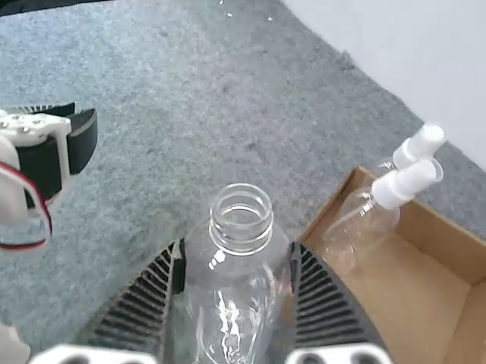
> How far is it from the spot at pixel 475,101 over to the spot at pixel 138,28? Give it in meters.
Around 0.46 m.
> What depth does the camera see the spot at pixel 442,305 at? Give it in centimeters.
Around 32 cm.
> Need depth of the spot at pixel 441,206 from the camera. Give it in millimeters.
Around 408 mm.
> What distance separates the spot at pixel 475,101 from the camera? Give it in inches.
Around 18 in.
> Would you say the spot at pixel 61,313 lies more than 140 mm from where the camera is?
Yes.
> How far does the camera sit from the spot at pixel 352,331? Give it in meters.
Around 0.09 m.
